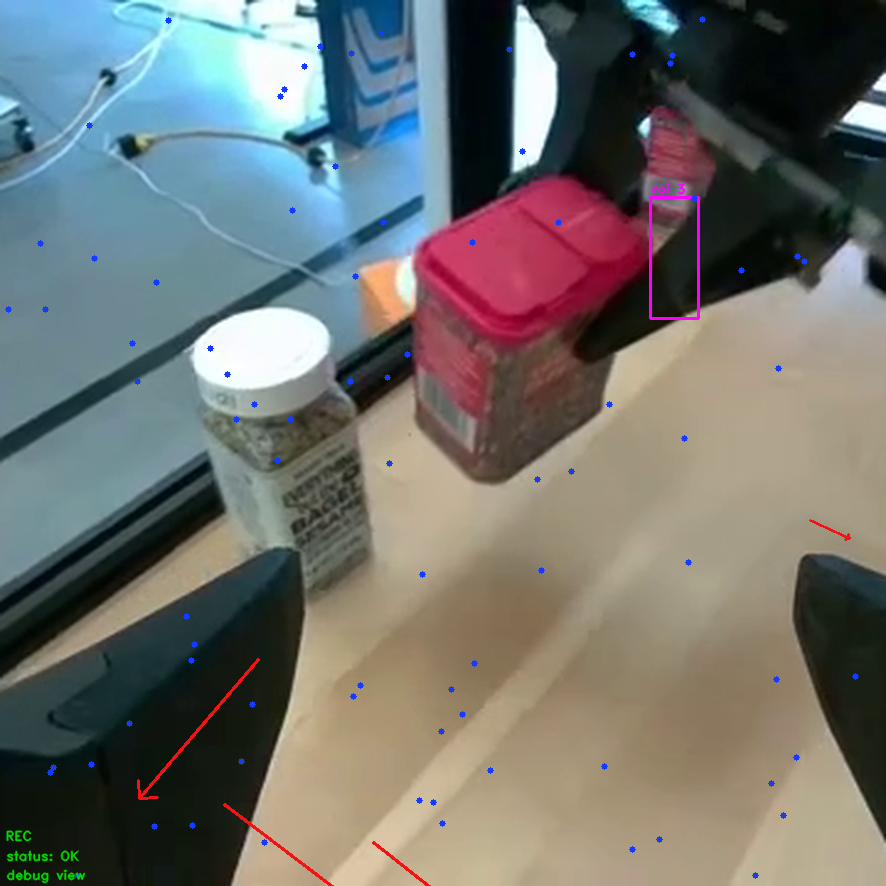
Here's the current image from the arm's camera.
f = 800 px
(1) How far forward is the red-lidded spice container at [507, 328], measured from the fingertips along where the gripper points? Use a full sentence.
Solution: In the gripper's forward direction, the gap from the tips to the red-lidded spice container at [507, 328] measures 119mm.
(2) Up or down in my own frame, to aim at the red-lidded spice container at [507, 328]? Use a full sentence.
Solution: In the wrist camera frame, the gripper points at the red-lidded spice container at [507, 328] by going up.
